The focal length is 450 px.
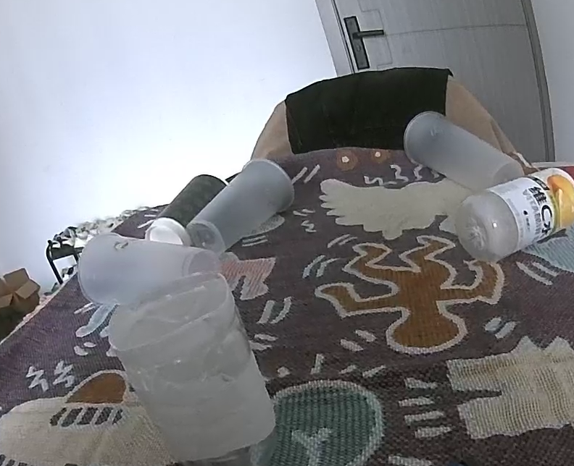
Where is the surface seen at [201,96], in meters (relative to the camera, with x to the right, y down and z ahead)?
(-0.379, -0.645, 1.977)

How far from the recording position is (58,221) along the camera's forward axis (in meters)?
2.369

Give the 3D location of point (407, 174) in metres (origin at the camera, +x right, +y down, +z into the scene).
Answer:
(0.187, -0.098, 0.680)

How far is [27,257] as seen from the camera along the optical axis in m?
2.511

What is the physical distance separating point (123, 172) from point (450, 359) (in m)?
2.176

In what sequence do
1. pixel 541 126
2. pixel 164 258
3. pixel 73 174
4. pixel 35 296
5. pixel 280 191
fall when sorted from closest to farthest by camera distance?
pixel 164 258 < pixel 280 191 < pixel 541 126 < pixel 73 174 < pixel 35 296

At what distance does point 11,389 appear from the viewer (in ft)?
1.240

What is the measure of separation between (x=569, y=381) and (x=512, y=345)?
1.99 inches

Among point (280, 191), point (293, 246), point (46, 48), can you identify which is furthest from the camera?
point (46, 48)

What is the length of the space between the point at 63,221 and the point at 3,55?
3.513 feet

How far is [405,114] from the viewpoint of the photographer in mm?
778

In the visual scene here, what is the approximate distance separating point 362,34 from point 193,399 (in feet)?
6.049

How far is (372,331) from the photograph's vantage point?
324 mm

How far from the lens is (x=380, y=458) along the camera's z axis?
8.31 inches

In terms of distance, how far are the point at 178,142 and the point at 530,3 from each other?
1729mm

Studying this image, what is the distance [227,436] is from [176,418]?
2.8cm

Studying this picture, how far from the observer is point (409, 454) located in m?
0.208

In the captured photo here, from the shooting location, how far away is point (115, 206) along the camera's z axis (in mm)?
2275

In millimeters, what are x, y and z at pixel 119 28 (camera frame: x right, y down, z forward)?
(-769, -1029, 1885)

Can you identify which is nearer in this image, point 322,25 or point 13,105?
point 322,25

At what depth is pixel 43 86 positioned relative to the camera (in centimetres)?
204.2

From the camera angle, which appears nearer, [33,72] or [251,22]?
[251,22]

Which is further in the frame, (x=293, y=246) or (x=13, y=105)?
(x=13, y=105)
